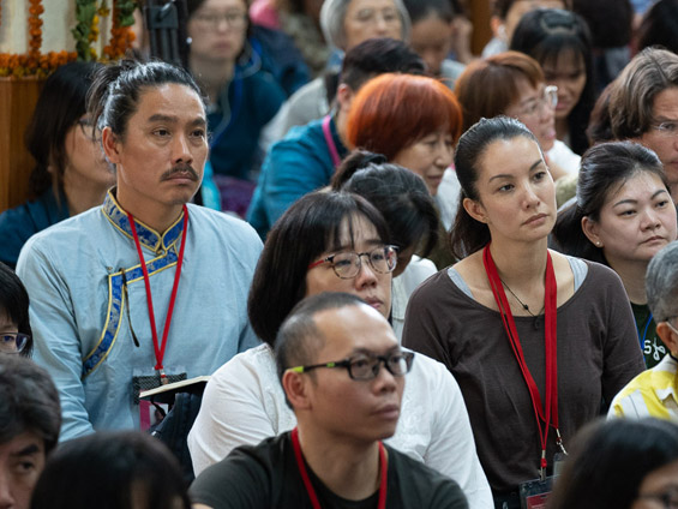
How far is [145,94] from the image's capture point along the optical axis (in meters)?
7.62

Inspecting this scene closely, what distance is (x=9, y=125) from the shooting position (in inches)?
360

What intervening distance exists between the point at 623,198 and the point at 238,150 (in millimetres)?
5498

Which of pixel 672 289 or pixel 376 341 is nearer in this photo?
pixel 376 341

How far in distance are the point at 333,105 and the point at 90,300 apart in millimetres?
4050

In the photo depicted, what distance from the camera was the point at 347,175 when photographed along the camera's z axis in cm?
858

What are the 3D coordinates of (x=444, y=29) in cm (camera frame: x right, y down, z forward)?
(57, -121, 1364)

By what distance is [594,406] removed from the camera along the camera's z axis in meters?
7.14

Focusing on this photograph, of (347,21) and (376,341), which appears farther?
(347,21)

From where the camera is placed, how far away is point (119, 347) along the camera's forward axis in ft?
24.2

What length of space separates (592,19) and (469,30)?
118 inches

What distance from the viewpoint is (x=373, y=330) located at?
534 cm

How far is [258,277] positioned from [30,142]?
101 inches

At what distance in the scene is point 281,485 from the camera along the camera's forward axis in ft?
17.5

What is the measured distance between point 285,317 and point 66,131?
259 centimetres

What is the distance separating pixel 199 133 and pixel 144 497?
343cm

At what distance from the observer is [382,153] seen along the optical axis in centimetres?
954

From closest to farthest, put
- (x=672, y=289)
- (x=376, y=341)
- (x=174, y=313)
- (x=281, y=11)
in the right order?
(x=376, y=341)
(x=672, y=289)
(x=174, y=313)
(x=281, y=11)

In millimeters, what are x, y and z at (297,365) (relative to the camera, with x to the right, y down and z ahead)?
(-89, 236, 5400)

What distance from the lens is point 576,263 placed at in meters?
7.41

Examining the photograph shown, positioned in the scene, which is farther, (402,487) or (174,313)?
(174,313)

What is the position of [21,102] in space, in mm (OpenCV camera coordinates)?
(-1151, -549, 9188)

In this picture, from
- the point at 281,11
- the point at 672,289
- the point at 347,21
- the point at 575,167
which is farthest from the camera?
the point at 281,11
